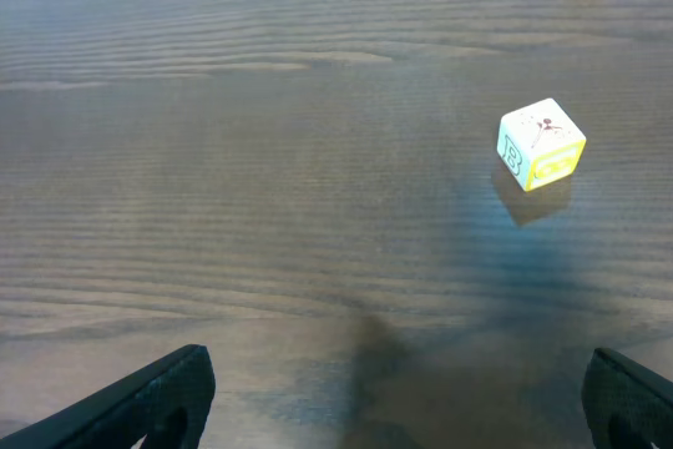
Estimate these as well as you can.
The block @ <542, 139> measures 1.6 inches across.
